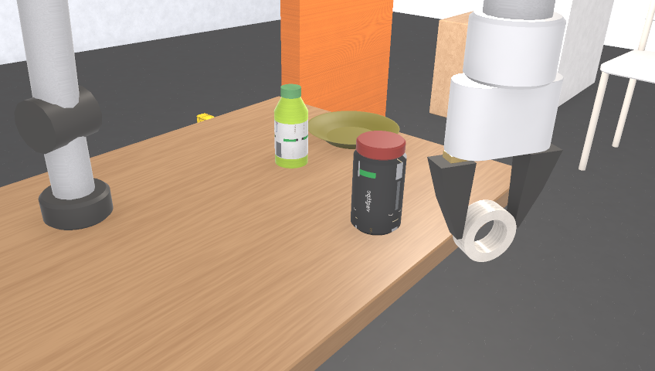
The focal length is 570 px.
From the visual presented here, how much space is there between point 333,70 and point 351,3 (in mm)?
242

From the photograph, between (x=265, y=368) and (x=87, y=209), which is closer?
(x=265, y=368)

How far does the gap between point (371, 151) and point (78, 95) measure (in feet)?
1.13

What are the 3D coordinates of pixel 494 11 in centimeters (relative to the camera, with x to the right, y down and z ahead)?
(11.5, -12.0, 39.2)

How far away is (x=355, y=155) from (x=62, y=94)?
336mm

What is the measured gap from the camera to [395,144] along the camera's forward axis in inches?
25.61

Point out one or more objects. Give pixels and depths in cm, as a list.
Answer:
- plate (348, 127): 100.9 cm
- jar (378, 182): 65.6 cm
- bottle (291, 128): 83.2 cm

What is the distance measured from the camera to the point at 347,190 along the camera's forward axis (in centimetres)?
80.0

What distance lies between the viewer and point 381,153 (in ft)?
2.11

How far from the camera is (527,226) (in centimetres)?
203.7

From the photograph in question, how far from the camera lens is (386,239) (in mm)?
688

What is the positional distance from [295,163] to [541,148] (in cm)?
46.9

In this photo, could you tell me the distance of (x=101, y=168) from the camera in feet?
2.77

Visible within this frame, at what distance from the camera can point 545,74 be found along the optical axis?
39.6 cm

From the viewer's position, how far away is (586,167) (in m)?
2.50

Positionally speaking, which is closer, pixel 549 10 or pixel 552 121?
pixel 549 10

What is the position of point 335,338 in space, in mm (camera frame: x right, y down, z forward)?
(8, 146, 546)

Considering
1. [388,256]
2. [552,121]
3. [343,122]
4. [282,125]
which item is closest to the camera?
[552,121]
